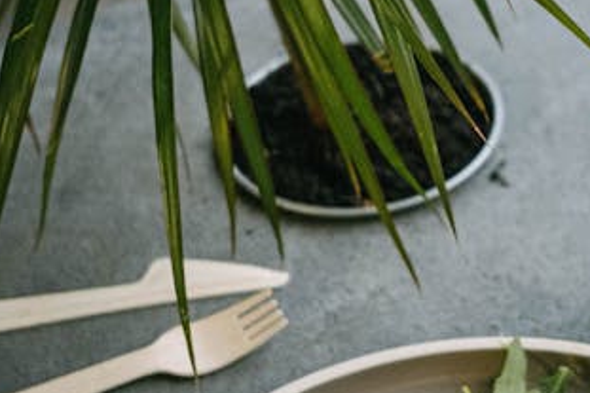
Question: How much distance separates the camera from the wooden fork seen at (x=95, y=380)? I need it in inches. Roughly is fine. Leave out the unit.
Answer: 40

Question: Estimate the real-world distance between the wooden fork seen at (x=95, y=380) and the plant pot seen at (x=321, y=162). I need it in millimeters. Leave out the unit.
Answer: 154

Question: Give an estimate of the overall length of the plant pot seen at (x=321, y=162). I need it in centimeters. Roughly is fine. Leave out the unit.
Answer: 11

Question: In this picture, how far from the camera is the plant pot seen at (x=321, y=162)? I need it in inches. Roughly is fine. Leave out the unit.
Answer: 44

